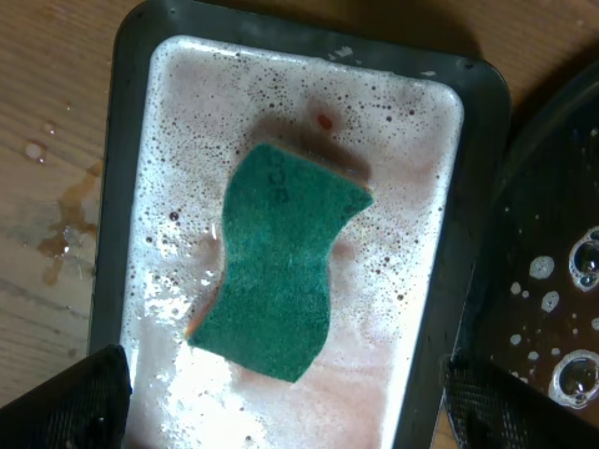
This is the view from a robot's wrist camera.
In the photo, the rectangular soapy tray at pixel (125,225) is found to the left of the gripper.
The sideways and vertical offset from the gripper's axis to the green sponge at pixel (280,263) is 0.4 cm to the left and 3.9 cm down.
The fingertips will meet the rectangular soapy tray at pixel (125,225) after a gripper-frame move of 8.6 cm to the left, 2.2 cm down and 12.2 cm forward.
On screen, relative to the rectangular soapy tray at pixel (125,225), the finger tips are lower.
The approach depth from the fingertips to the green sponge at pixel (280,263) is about 11.0 cm.
